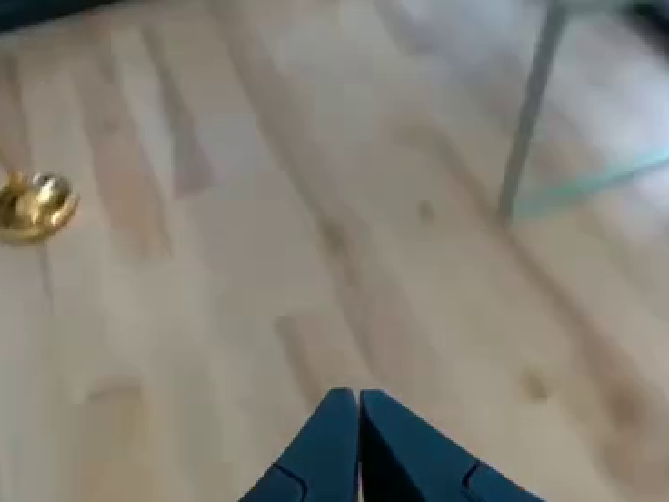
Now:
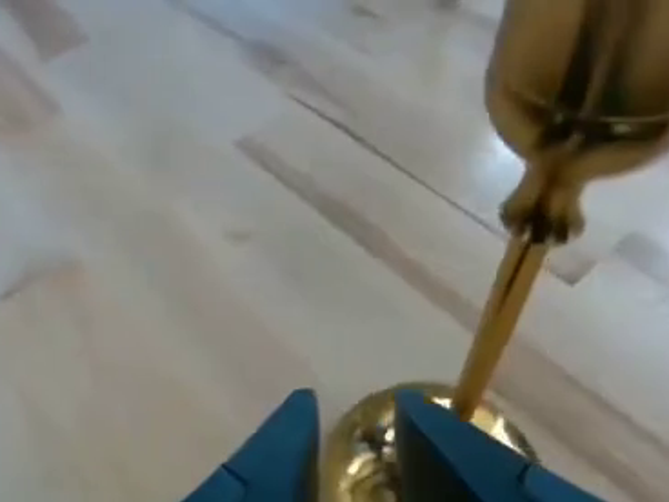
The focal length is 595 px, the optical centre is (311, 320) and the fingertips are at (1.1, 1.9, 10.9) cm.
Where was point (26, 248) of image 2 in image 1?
[115, 362]
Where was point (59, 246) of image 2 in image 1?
[134, 369]
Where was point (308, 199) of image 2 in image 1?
[304, 389]
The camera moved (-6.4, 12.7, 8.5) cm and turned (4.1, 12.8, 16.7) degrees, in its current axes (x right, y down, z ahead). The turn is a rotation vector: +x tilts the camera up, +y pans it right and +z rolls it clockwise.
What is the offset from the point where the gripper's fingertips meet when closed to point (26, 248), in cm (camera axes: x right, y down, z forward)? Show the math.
In image 1: (115, 362)
Lens distortion: small
Corrected for the turn = (115, 362) rotated by (-4.1, -12.8, -16.7) degrees = (-18, 493)
Disparity in y = 493 - 248 = 245 px
Pixels from centre = 493 - 320 = 173 px
Depth = (focal length * move down - pixels from centre * move ahead) / disparity = (595 * 12.7 - 173 * 8.5) / 245 = (7556.5 - 1470.5) / 245 = 6086 / 245 = 24.8 cm
Right of the camera = (x - centre x) * depth / focal length = (26 - 311) * 24.8 / 595 = -11.9 cm
Down from the camera = (y - centre y) * depth / focal length = (248 - 320) * 24.8 / 595 = -3.0 cm
From the fingertips = (right, down, depth) - fingertips = (-11.9, -3.0, 24.8) - (1.1, 1.9, 10.9) = (-13.0, -4.9, 13.9) cm
Between the fingers? no
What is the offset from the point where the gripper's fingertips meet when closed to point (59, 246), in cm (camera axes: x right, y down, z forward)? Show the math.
In image 1: (134, 369)
Lens distortion: small
Corrected for the turn = (134, 369) rotated by (-4.1, -12.8, -16.7) degrees = (6, 494)
Disparity in y = 494 - 246 = 248 px
Pixels from centre = 494 - 320 = 174 px
Depth = (focal length * move down - pixels from centre * move ahead) / disparity = (595 * 12.7 - 174 * 8.5) / 248 = (7556.5 - 1479) / 248 = 6077.5 / 248 = 24.5 cm
Right of the camera = (x - centre x) * depth / focal length = (59 - 311) * 24.5 / 595 = -10.4 cm
Down from the camera = (y - centre y) * depth / focal length = (246 - 320) * 24.5 / 595 = -3.0 cm
From the fingertips = (right, down, depth) - fingertips = (-10.4, -3.0, 24.5) - (1.1, 1.9, 10.9) = (-11.5, -4.9, 13.6) cm
Between the fingers? no
